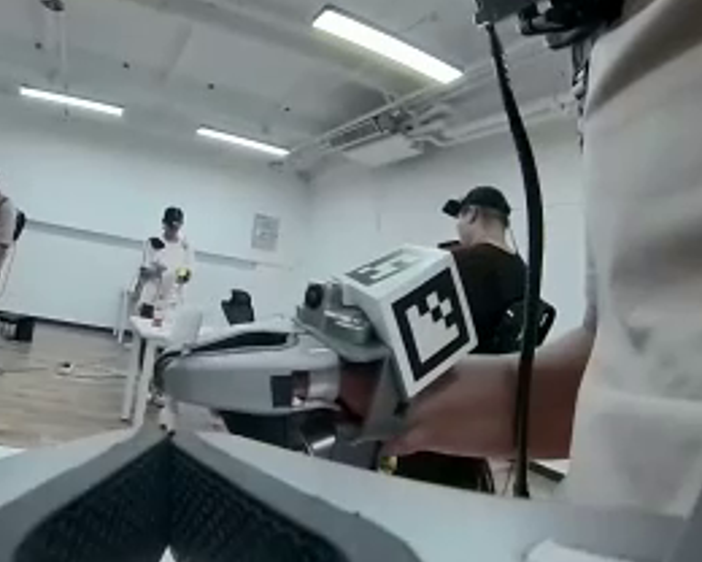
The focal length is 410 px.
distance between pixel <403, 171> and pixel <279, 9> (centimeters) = 250
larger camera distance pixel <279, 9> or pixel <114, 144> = pixel <114, 144>
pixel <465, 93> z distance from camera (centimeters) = 428
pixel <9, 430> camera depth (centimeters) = 177
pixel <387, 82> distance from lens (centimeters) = 407
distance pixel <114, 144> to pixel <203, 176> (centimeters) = 137
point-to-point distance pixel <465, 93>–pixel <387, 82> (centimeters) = 85
